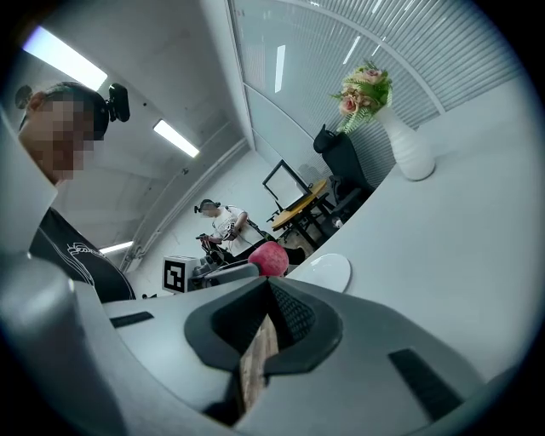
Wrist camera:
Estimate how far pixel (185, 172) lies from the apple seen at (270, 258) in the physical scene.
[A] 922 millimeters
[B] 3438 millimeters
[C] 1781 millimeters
[B] 3438 millimeters
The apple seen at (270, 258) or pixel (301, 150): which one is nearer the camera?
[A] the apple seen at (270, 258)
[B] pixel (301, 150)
[A] the apple seen at (270, 258)
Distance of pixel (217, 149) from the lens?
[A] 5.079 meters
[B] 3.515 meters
[B] 3.515 meters
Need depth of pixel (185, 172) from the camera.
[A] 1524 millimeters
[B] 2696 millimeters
[B] 2696 millimeters
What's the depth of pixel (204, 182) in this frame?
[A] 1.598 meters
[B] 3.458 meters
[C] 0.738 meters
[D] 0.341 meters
[B] 3.458 meters
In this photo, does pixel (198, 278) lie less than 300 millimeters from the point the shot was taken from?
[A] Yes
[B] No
[A] Yes
